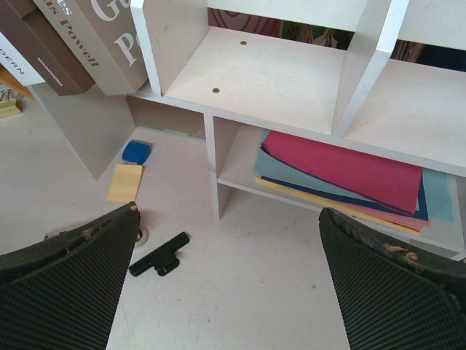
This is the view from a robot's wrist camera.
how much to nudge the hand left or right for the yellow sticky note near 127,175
196 millimeters left
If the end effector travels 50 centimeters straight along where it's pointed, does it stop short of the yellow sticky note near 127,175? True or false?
false
